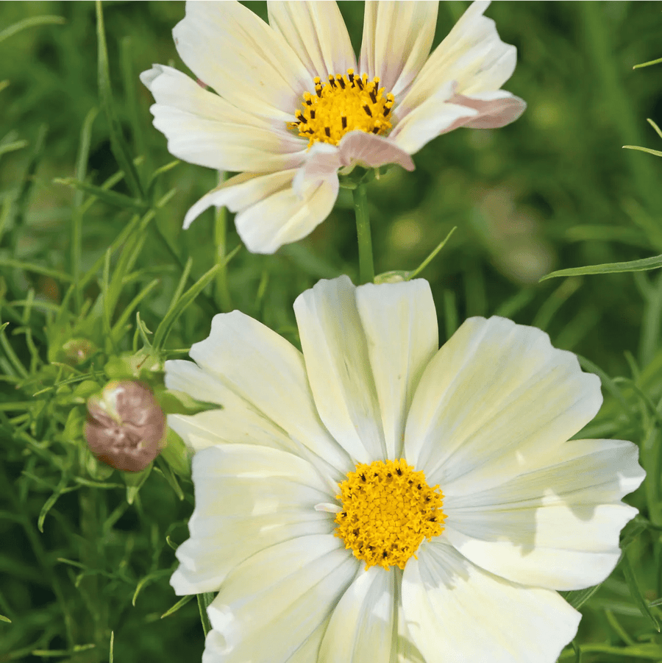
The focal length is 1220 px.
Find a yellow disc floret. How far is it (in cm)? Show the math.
Position in the image: (388, 513)
Edges: (354, 555), (422, 473)
Span in the image = √((422 − 354)² + (555 − 473)²) = 107 px
Physical span ≈ 1.6 cm
Depth = focal length × physical span ÷ span in the image = 1220 × 1.6 ÷ 107 = 18.2 cm
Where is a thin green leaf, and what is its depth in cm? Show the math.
Position in the image: (103, 193)
Edges: (55, 178), (146, 208)
Span in the image = √((146 − 55)² + (208 − 178)²) = 96 px
Physical span ≈ 1.6 cm
Depth = focal length × physical span ÷ span in the image = 1220 × 1.6 ÷ 96 = 20.3 cm
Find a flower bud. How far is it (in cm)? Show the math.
Position in the image: (125, 425)
Edges: (120, 382), (129, 471)
Span in the image = √((129 − 120)² + (471 − 382)²) = 89 px
Physical span ≈ 1.2 cm
Depth = focal length × physical span ÷ span in the image = 1220 × 1.2 ÷ 89 = 16.4 cm
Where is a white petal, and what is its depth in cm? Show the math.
Position in the image: (551, 515)
Edges: (460, 550), (642, 480)
Span in the image = √((642 − 460)² + (550 − 480)²) = 195 px
Physical span ≈ 2.8 cm
Depth = focal length × physical span ÷ span in the image = 1220 × 2.8 ÷ 195 = 17.5 cm
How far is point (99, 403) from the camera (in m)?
0.17
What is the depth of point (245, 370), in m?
0.18
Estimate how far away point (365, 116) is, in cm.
18.0
